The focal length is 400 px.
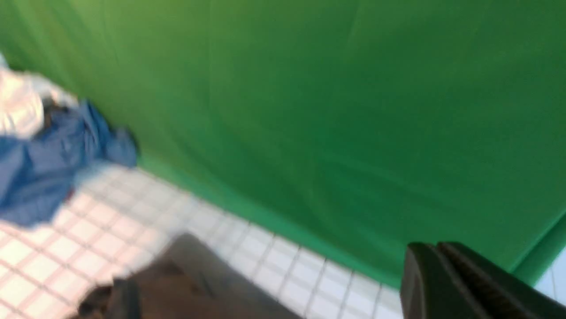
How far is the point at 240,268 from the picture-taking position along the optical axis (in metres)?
0.62

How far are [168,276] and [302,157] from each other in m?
0.26

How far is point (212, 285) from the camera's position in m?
0.58

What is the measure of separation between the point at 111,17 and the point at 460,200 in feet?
1.84

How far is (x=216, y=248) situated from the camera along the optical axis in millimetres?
636

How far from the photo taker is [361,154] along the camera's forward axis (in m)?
0.55

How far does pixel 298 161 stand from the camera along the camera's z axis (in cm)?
60.7

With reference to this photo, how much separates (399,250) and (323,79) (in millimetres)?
292

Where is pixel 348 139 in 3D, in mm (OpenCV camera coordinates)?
(79, -38, 547)

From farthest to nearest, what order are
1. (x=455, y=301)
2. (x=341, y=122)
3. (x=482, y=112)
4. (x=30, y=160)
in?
(x=30, y=160) > (x=341, y=122) > (x=482, y=112) > (x=455, y=301)

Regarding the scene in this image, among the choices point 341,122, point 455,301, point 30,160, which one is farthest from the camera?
point 30,160

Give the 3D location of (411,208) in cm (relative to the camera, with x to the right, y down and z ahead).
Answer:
(17.0, 5.8, 56.8)

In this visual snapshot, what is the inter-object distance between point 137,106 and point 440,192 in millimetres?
505

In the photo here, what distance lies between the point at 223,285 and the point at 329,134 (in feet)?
0.88

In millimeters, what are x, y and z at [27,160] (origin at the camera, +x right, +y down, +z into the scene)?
(-405, -11, 618)

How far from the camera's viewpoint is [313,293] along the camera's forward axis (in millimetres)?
619

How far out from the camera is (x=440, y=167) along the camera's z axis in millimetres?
514

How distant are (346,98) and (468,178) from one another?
18.4 centimetres

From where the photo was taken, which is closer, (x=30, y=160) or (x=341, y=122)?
(x=341, y=122)

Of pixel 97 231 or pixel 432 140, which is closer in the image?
pixel 432 140

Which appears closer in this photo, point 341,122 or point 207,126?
point 341,122

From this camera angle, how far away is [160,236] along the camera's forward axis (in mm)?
623

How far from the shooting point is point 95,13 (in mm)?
609
